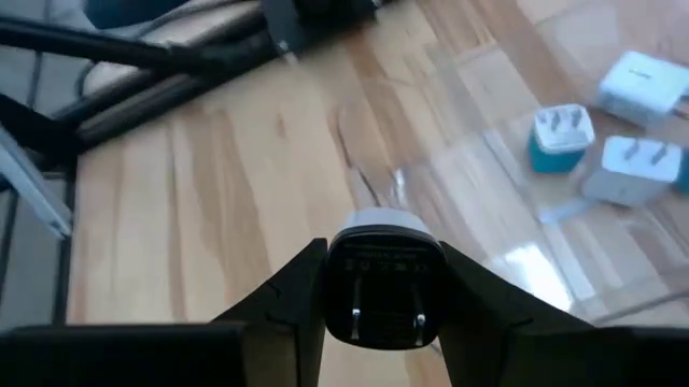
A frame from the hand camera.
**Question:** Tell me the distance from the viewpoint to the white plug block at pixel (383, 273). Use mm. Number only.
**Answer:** 80

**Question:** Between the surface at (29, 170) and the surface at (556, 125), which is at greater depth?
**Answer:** surface at (29, 170)

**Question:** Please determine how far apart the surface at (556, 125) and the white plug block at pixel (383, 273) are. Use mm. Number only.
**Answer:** 214

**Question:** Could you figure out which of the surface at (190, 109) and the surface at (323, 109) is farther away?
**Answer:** surface at (190, 109)

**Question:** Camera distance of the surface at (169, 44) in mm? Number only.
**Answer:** 352

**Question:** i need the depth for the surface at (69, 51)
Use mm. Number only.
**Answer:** 312

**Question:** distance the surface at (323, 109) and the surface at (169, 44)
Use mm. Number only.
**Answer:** 171

